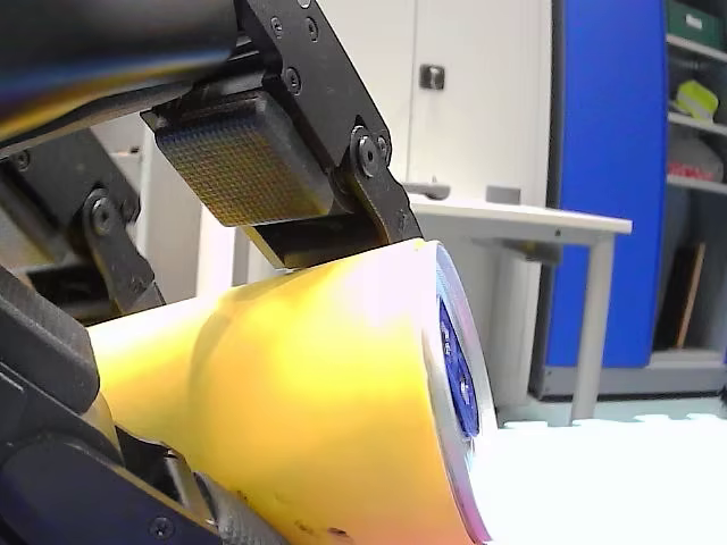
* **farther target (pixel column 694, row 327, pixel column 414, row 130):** Pixel column 694, row 327
